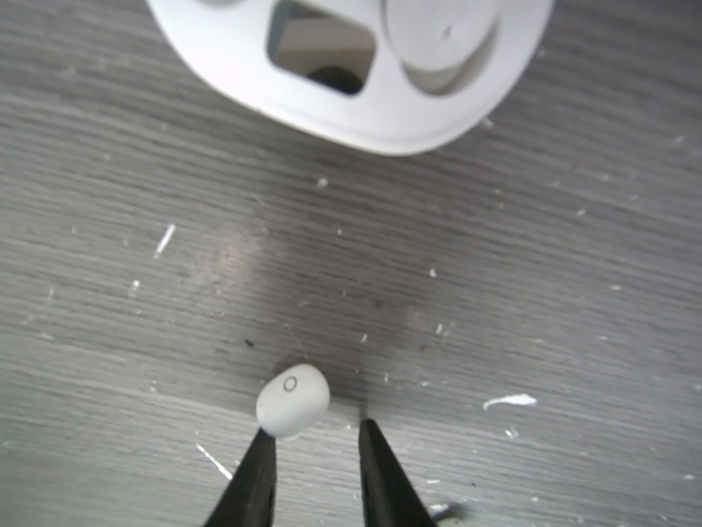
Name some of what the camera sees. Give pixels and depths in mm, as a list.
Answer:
- white charging case (374, 123): 49 mm
- grey wood-grain table (55, 273): 72 mm

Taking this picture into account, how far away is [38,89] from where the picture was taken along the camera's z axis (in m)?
0.056

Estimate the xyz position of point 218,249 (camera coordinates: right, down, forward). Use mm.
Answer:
(-35, -3, 73)

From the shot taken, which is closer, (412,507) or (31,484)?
(412,507)

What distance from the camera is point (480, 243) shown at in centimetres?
7.7

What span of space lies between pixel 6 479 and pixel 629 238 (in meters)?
0.231

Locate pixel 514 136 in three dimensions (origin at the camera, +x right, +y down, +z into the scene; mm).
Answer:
(35, -26, 68)

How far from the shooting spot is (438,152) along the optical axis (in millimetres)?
68

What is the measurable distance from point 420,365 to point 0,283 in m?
0.123

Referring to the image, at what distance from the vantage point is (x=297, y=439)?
103mm

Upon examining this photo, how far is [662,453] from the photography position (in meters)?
0.114

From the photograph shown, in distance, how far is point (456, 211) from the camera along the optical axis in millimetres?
74

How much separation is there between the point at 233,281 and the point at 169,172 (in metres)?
0.029

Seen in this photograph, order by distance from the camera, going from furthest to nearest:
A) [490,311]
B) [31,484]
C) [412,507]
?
[31,484] > [490,311] > [412,507]

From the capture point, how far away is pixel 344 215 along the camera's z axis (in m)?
0.072

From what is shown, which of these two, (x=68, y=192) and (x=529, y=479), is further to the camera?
(x=529, y=479)

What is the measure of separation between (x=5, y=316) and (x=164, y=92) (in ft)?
0.269

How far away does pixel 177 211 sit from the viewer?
2.70 inches
